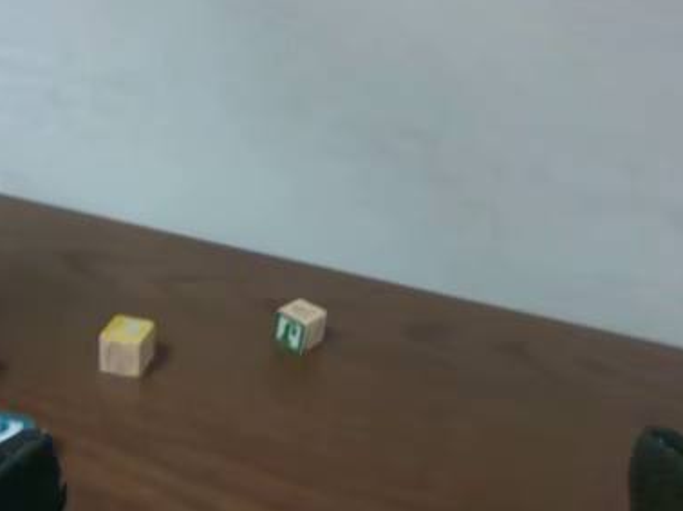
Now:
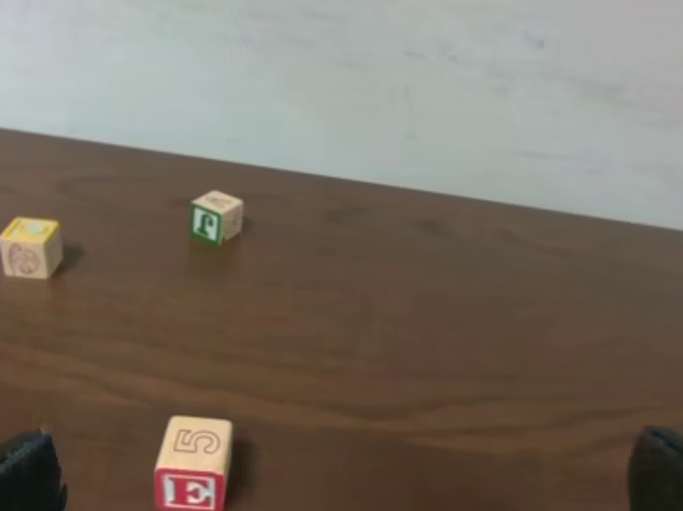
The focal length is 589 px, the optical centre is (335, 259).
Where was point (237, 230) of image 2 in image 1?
[319, 339]
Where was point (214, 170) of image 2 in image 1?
[302, 274]
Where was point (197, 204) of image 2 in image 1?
[283, 313]
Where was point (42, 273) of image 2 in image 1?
[134, 371]
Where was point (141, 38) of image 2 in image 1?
[246, 147]
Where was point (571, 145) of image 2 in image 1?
[666, 274]
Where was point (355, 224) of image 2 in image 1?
[436, 341]
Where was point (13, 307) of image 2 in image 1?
[106, 405]
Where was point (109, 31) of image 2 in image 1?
[217, 139]
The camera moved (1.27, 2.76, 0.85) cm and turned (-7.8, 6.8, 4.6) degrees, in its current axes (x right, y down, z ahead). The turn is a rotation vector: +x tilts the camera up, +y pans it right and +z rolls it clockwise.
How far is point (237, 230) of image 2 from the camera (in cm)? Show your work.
In image 1: (319, 339)
Lens distortion: small
Without the rotation = (319, 339) rotated by (7.8, -6.8, -4.6) degrees = (252, 263)
Parallax in y = 263 - 230 = 33 px
Pixels from centre = 263 - 259 = 4 px
Depth = (focal length × move down - pixels from centre × move ahead) / parallax = (589 × 2.76 - 4 × 0.85) / 33 = (1625.64 - 3.4) / 33 = 1622.24 / 33 = 49.2 cm
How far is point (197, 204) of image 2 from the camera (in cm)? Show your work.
In image 1: (283, 313)
Lens distortion: small
Without the rotation = (283, 313) rotated by (7.8, -6.8, -4.6) degrees = (213, 240)
Parallax in y = 240 - 204 = 36 px
Pixels from centre = 240 - 259 = -19 px
Depth = (focal length × move down - pixels from centre × move ahead) / parallax = (589 × 2.76 - (-19) × 0.85) / 36 = (1625.64 - (-16.15)) / 36 = 1641.79 / 36 = 45.6 cm
